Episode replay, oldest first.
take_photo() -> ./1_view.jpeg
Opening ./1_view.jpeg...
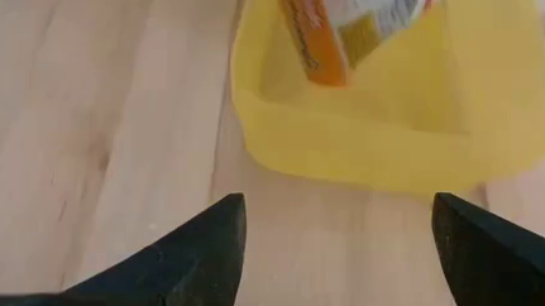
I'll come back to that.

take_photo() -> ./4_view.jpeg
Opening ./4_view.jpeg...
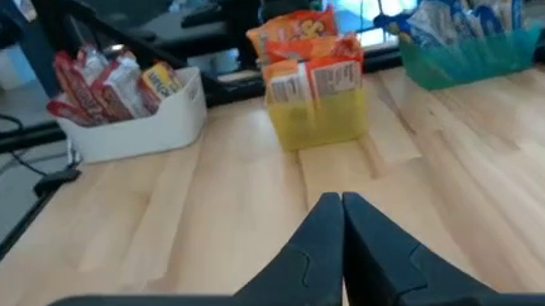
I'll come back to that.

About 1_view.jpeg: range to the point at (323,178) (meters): 0.196
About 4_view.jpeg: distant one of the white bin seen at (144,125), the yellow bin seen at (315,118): white bin
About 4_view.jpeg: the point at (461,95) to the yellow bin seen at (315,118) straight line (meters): 0.221
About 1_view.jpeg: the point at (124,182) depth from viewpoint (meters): 0.186
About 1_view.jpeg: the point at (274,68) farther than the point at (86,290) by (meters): 0.160
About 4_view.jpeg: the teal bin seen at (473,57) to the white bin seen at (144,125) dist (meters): 0.477
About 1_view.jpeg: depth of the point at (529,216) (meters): 0.197
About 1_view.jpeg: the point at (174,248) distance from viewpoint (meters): 0.075
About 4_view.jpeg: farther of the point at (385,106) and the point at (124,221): point at (385,106)
